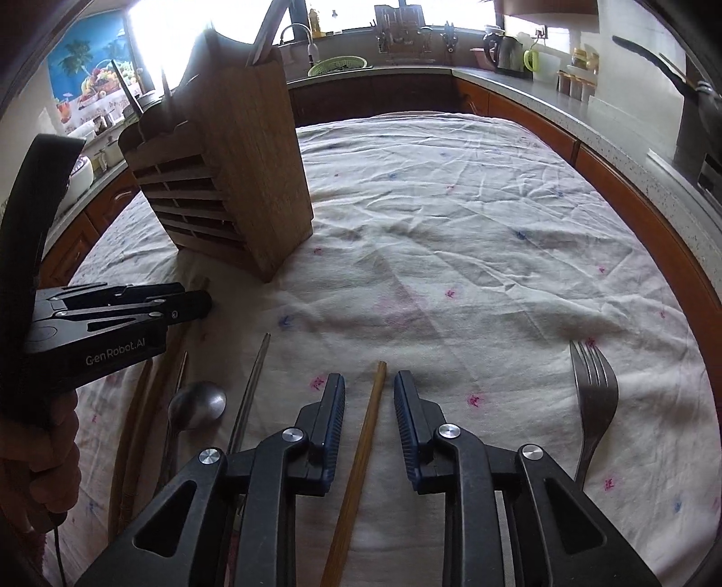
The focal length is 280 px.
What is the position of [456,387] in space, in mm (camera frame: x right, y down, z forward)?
(42, 36, 120)

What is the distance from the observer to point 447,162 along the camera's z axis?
25.5 cm

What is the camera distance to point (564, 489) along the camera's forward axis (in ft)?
0.151

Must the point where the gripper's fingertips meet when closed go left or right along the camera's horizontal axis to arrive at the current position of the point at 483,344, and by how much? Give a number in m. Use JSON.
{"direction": "right", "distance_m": 0.058}

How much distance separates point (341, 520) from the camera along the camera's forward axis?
90 mm

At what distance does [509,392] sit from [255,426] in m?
0.122

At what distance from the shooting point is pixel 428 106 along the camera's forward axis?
962 millimetres

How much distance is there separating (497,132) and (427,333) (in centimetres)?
36.5

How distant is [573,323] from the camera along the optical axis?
0.128m

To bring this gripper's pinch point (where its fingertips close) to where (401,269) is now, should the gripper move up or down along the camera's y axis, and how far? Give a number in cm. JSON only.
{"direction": "up", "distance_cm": 6.1}

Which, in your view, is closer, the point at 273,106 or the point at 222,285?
the point at 273,106

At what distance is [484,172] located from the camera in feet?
0.779

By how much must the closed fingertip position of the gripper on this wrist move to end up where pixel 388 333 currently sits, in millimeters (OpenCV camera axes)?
(10, -25, 13)

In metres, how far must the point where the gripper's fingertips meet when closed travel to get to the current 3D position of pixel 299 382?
0.034

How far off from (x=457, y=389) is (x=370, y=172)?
224mm

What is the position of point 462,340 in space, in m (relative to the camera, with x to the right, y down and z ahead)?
(0.049, 0.015, 0.134)

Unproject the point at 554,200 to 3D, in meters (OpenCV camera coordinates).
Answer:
(0.176, -0.102, 0.202)

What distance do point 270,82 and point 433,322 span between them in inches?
6.45

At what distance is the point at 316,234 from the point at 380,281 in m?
0.072

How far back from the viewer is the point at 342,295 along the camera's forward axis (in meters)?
0.162

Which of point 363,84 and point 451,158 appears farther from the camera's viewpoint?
point 363,84

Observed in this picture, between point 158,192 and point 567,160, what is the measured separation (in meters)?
0.567

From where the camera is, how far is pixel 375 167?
0.261 metres

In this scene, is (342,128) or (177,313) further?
(342,128)

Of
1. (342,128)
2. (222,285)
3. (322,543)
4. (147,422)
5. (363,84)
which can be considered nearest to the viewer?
(322,543)

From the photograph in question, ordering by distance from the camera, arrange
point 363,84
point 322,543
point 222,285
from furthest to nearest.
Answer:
point 363,84
point 222,285
point 322,543

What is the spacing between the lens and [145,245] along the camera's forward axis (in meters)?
0.245
